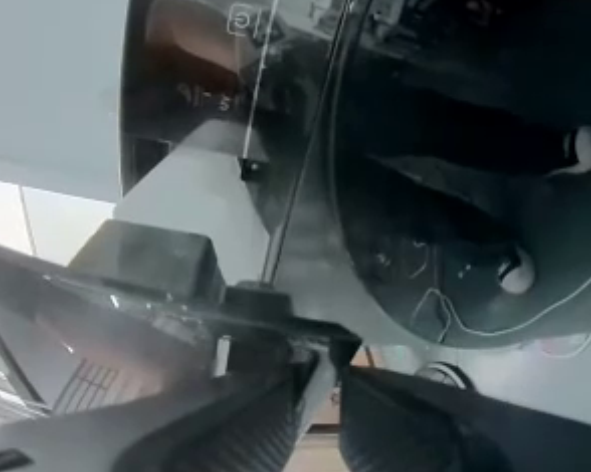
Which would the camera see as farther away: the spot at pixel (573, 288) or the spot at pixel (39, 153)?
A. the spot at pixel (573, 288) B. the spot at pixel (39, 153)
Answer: B. the spot at pixel (39, 153)
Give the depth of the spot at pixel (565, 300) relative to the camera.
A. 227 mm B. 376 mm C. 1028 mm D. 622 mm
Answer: B. 376 mm
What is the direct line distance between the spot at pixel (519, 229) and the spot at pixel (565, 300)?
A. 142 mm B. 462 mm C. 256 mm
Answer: A. 142 mm
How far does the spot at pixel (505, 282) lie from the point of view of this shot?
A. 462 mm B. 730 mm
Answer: A. 462 mm
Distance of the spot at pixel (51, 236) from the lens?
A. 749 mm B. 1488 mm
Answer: B. 1488 mm
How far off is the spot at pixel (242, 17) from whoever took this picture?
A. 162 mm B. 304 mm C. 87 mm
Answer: A. 162 mm
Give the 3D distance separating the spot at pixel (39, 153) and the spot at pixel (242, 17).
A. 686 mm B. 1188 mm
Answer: B. 1188 mm
